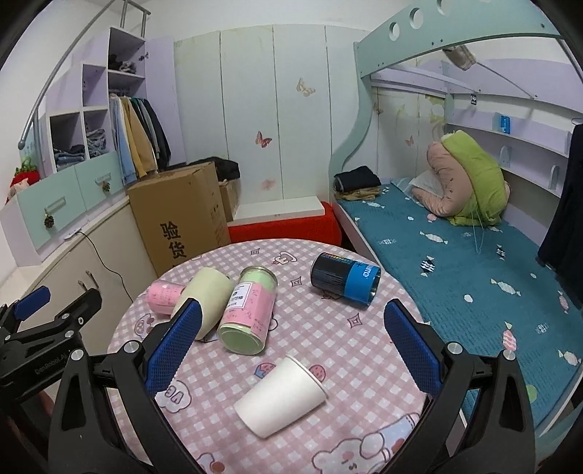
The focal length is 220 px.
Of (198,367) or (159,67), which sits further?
(159,67)

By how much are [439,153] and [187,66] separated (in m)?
1.943

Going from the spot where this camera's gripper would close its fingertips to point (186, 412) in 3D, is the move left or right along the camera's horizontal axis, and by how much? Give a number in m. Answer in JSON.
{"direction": "left", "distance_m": 0.138}

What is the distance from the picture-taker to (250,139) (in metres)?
1.565

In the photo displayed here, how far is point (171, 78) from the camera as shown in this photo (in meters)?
1.191

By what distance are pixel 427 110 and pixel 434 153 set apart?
2.023 ft

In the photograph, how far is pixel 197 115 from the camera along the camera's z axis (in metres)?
1.421

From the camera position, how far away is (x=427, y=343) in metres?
0.069

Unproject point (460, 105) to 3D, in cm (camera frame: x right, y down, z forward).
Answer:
(150.3, -116.8, 129.9)

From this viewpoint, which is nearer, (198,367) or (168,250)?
(198,367)

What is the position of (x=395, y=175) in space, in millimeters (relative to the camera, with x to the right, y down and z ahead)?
(912, -541, 1765)

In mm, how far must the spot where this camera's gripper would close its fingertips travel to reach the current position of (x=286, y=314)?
251

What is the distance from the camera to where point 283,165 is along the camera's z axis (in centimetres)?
168.3

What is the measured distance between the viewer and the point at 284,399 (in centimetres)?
18.4

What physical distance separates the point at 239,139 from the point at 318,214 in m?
0.816

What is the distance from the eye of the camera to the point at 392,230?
114.5 cm

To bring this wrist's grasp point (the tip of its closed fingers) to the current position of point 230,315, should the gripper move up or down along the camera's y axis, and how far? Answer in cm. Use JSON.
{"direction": "down", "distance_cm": 6.8}

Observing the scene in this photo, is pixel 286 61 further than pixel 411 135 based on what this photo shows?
No

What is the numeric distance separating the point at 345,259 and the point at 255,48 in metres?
1.697

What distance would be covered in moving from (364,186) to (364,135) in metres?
0.445

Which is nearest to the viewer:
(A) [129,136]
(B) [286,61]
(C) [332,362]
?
(C) [332,362]

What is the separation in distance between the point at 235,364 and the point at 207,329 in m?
0.070

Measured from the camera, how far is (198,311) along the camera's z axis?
0.347 feet

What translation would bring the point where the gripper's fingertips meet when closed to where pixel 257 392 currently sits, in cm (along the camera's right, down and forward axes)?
(-3.7, 12.7, 6.5)

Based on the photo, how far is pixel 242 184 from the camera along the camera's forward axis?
67.71 inches

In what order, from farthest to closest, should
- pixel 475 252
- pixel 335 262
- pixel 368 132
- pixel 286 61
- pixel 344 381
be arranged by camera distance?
1. pixel 368 132
2. pixel 286 61
3. pixel 475 252
4. pixel 335 262
5. pixel 344 381

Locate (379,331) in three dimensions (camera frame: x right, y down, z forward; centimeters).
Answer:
(13.5, 14.4, 30.5)
